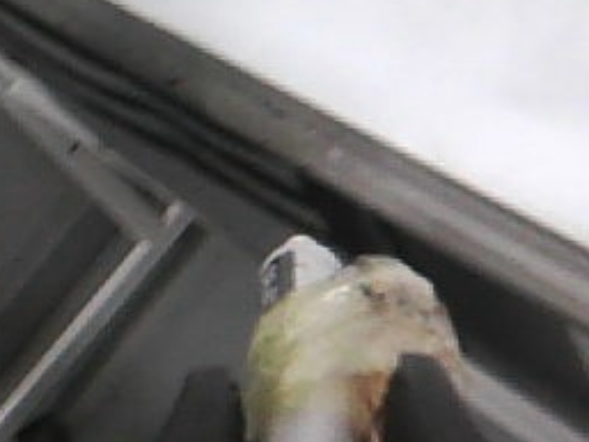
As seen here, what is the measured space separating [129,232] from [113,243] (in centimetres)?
4.5

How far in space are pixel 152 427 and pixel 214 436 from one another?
130.1cm

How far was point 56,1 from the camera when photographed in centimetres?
40.1

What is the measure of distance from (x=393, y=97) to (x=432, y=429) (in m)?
0.21

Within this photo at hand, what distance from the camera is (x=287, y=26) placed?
318 millimetres

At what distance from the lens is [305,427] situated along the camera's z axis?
4.15 inches

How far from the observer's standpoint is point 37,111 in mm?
1154

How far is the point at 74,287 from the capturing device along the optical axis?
142.9 centimetres

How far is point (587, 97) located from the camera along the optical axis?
0.25 m

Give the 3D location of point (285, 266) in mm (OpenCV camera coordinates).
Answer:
(-1, 6, 143)

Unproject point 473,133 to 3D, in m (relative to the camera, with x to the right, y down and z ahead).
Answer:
(0.045, -0.022, 0.278)

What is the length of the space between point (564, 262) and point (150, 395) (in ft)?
3.83

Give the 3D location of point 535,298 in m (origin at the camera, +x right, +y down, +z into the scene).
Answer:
(0.058, 0.019, 0.272)

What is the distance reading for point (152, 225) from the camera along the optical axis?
1.40 meters

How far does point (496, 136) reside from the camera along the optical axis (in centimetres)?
27.3

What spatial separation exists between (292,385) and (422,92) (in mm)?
183

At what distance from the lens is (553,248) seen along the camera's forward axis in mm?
268
